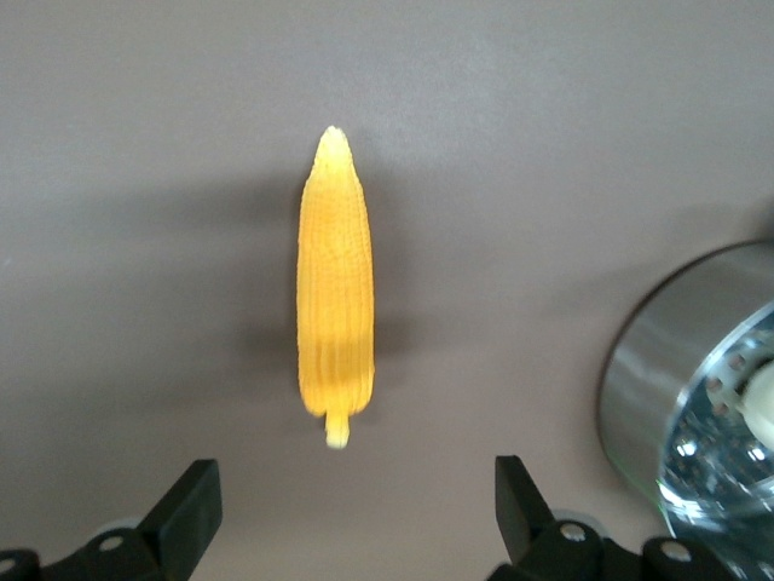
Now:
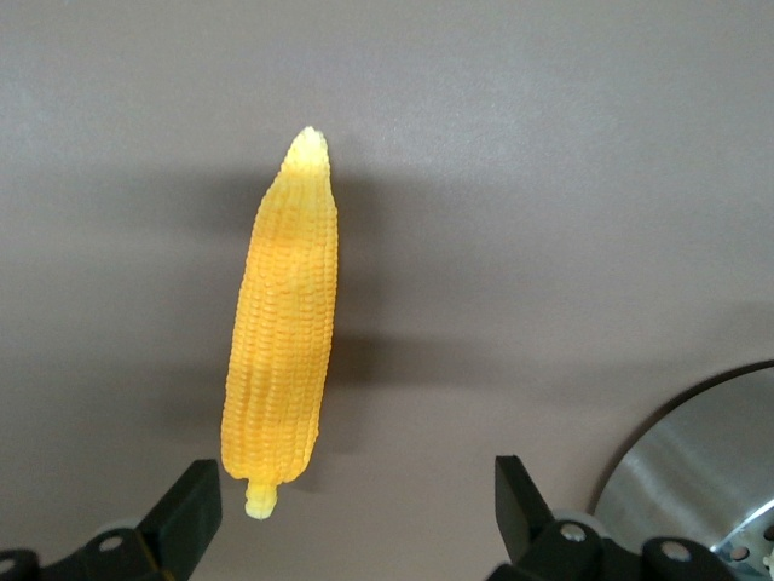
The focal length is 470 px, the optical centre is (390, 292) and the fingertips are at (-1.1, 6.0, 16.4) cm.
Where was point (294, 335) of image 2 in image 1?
[348, 290]
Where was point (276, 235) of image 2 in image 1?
[321, 214]
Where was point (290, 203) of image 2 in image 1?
[328, 188]
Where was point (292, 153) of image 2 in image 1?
[321, 148]
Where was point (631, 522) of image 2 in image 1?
[626, 399]
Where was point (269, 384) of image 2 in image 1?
[333, 335]
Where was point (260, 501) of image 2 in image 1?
[338, 431]
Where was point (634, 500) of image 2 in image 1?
[626, 383]
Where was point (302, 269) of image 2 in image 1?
[346, 237]
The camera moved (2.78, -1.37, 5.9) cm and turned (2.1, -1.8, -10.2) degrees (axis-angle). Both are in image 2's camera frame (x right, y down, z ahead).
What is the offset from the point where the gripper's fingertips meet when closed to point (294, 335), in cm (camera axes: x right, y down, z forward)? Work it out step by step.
Match in image 1: (348, 290)
Lens distortion: small
Corrected for the turn = (348, 290) rotated by (-2.1, 1.8, 10.2) degrees = (362, 301)
Parallax in x = 362 - 294 = 68 px
Pixels from centre = 362 - 390 = -28 px
Depth = (focal length * move right - pixels from centre * move ahead) / parallax = (470 * 2.78 - (-28) * 5.9) / 68 = (1306.6 - (-165.2)) / 68 = 1471.8 / 68 = 21.6 cm
Right of the camera = (x - centre x) * depth / focal length = (294 - 390) * 21.6 / 470 = -4.4 cm
Down from the camera = (y - centre y) * depth / focal length = (335 - 292) * 21.6 / 470 = 2.0 cm
From the fingertips = (right, down, depth) - fingertips = (-4.4, 2.0, 21.6) - (-1.1, 6.0, 16.4) = (-3.3, -4.0, 5.2) cm
Between the fingers? no
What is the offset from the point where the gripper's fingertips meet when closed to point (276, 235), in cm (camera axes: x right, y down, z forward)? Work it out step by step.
Match in image 1: (321, 214)
Lens distortion: small
Corrected for the turn = (321, 214) rotated by (-2.1, 1.8, 10.2) degrees = (350, 222)
Parallax in x = 350 - 276 = 74 px
Pixels from centre = 350 - 390 = -40 px
Depth = (focal length * move right - pixels from centre * move ahead) / parallax = (470 * 2.78 - (-40) * 5.9) / 74 = (1306.6 - (-236)) / 74 = 1542.6 / 74 = 20.8 cm
Right of the camera = (x - centre x) * depth / focal length = (276 - 390) * 20.8 / 470 = -5.0 cm
Down from the camera = (y - centre y) * depth / focal length = (235 - 292) * 20.8 / 470 = -2.5 cm
From the fingertips = (right, down, depth) - fingertips = (-5.0, -2.5, 20.8) - (-1.1, 6.0, 16.4) = (-3.9, -8.5, 4.4) cm
Between the fingers? no
